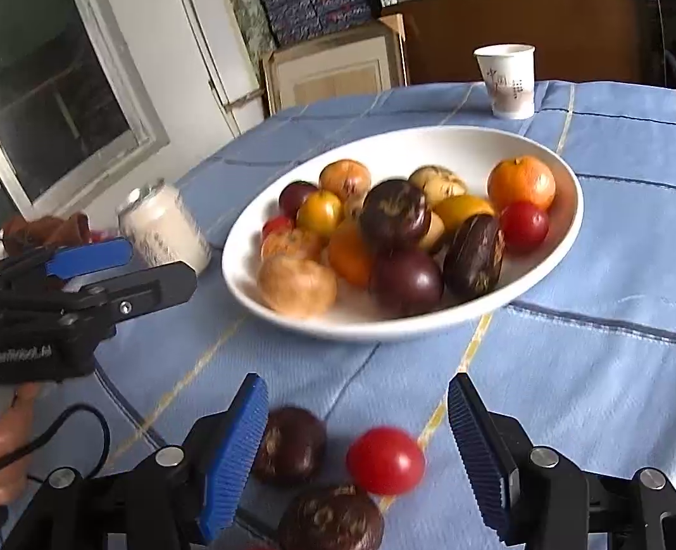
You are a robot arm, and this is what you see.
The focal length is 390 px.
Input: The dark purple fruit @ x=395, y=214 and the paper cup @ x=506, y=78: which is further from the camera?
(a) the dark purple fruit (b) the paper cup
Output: b
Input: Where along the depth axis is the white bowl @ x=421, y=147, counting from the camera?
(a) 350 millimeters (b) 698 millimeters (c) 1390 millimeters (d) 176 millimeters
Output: a
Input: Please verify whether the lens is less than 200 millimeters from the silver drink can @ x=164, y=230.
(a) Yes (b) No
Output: b
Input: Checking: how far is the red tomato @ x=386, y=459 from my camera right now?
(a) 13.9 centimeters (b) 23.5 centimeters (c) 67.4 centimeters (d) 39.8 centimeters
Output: a
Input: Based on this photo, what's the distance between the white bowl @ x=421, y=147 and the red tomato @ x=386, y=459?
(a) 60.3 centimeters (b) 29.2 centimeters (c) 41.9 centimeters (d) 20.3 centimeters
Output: b
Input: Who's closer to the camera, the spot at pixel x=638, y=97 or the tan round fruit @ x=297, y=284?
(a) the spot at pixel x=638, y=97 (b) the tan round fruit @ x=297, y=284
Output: b
